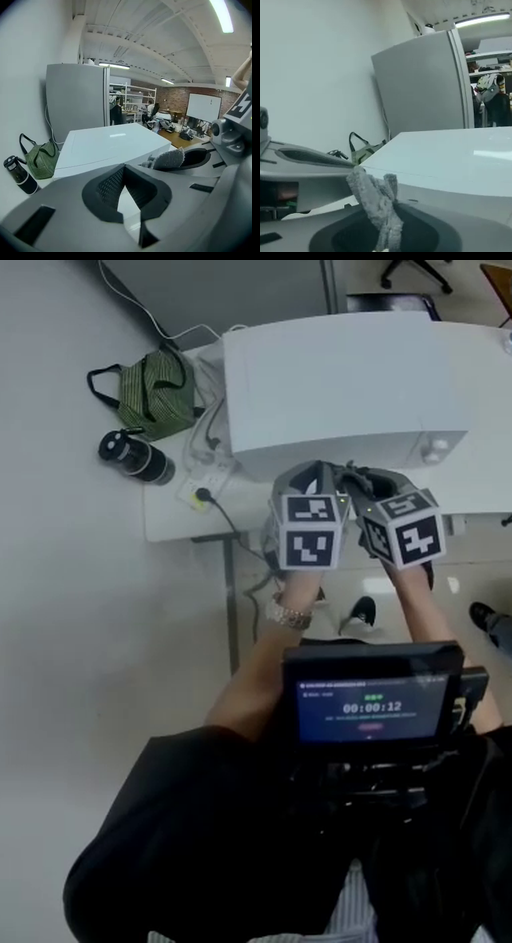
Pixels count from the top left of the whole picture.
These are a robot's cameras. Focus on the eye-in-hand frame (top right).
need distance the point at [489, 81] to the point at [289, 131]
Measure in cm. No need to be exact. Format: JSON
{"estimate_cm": 184}
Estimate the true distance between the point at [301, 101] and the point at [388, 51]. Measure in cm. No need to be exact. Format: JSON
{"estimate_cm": 58}
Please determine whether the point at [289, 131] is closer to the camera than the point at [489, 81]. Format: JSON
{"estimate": true}
